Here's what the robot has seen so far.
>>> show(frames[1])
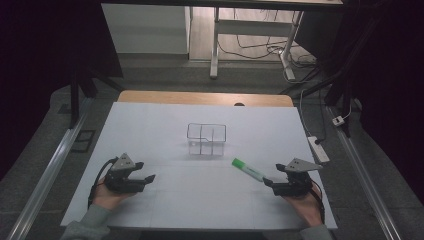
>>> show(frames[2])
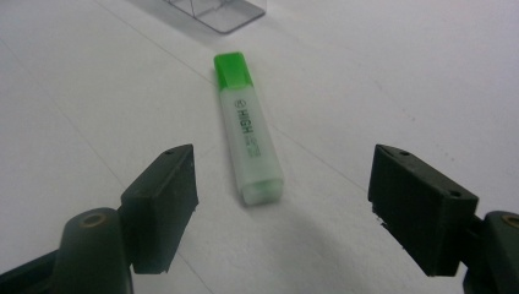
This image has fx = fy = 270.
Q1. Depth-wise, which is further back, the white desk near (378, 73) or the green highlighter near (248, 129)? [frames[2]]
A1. The white desk

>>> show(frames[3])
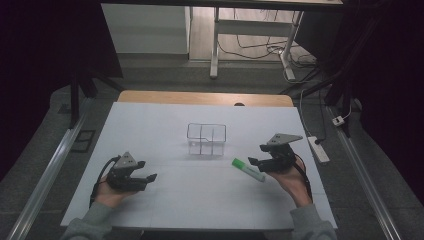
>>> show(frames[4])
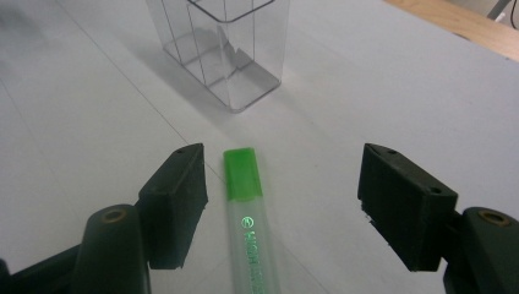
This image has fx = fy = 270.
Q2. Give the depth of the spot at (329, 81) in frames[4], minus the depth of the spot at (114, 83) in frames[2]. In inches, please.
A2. 1.9 inches

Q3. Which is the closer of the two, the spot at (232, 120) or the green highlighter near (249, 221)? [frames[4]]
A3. The green highlighter near (249, 221)

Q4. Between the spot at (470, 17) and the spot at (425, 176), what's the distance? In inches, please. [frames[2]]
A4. About 11.0 inches

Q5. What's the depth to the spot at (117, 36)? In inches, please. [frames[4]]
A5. About 11.6 inches

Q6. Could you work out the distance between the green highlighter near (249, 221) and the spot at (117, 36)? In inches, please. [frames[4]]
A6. About 10.3 inches

